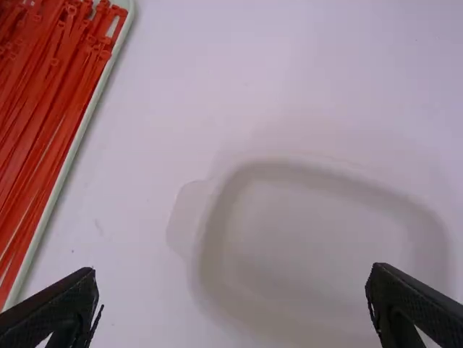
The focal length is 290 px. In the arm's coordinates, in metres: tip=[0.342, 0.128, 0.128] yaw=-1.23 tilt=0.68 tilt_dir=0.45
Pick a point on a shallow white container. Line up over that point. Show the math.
Shallow white container: at (311, 240)
Where the gripper would land: (251, 256)
Error right in the picture ≈ 0.053 m
Error up in the picture ≈ 0.013 m
Picture right, in the arm's axes = (cos(yaw), sin(yaw)) = (cos(-1.23), sin(-1.23)) = (0.334, -0.942)
Picture up, in the arm's axes = (-sin(yaw), cos(yaw)) = (0.942, 0.334)
Move = error right × picture right + error up × picture up = 0.053 × (0.334, -0.942) + 0.013 × (0.942, 0.334) = (0.030, -0.046) m
New position = tip + move = (0.342, 0.128) + (0.030, -0.046) = (0.372, 0.082) m
Length of the move = √(0.030² + (-0.046)²) = 0.055 m
Lined up already (within 0.02 m)? 0.055 ≥ 0.02, so no
